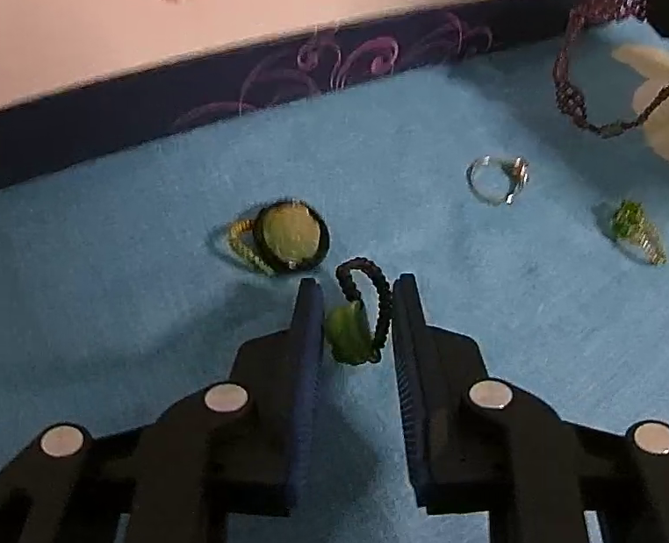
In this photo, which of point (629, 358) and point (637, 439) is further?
point (629, 358)

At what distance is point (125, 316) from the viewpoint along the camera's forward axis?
0.136 m

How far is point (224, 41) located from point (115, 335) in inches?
4.88

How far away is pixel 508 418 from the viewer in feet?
0.255

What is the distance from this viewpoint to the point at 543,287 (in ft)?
0.507

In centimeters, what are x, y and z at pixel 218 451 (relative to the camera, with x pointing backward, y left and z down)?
(-7.9, 1.8, 2.8)

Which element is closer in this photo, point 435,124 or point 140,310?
point 140,310

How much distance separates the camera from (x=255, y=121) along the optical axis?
6.93 inches

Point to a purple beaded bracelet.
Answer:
[600, 82]

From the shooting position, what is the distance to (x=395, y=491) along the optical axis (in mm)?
122

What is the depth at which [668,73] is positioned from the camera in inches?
8.72

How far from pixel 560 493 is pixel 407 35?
0.161 metres

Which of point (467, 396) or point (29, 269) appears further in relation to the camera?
point (29, 269)

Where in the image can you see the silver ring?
(496, 179)

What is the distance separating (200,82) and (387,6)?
110 mm

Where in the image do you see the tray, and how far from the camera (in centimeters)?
[264, 76], 16.5 centimeters

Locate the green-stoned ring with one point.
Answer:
(636, 225)

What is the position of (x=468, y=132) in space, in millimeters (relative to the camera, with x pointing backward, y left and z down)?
(-184, -48, -48)

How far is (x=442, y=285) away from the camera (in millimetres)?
152

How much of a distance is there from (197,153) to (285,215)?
4.2 cm

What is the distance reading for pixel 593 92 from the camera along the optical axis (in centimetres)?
20.5
